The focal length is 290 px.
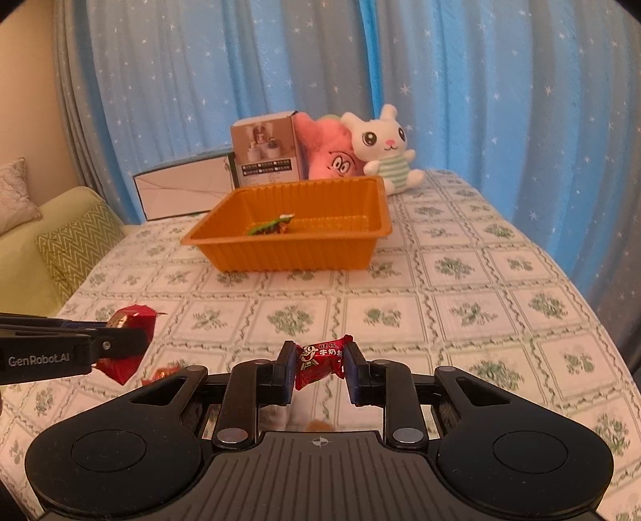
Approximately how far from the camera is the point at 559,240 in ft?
2.319

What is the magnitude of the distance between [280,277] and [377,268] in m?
0.130

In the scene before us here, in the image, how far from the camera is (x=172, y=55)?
0.751 metres

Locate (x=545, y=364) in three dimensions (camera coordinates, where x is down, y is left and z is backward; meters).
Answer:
(0.084, -0.218, -0.221)

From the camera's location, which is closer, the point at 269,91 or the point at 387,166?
the point at 387,166

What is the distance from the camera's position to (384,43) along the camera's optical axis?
56.7 cm

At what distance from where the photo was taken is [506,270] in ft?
1.140

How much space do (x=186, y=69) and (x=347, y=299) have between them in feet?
3.231

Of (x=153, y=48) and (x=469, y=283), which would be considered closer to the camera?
(x=469, y=283)

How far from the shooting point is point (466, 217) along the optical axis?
47.1 centimetres

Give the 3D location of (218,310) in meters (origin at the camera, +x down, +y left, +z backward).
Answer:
(0.042, 0.126, -0.359)

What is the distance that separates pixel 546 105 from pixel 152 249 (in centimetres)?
101.6

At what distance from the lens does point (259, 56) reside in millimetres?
708

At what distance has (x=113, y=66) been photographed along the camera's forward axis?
0.846m

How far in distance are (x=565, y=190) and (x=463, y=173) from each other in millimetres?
321

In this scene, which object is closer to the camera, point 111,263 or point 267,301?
point 267,301

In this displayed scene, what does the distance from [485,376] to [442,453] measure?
0.744 feet

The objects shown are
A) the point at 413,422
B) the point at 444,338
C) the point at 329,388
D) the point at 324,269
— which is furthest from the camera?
the point at 324,269

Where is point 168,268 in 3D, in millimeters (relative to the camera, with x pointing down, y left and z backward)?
(-14, 256, -462)

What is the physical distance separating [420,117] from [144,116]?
3.522ft

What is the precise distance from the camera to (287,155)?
0.588m

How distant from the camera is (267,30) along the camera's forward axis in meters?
0.654

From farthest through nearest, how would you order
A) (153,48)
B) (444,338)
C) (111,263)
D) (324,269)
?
(153,48)
(111,263)
(324,269)
(444,338)
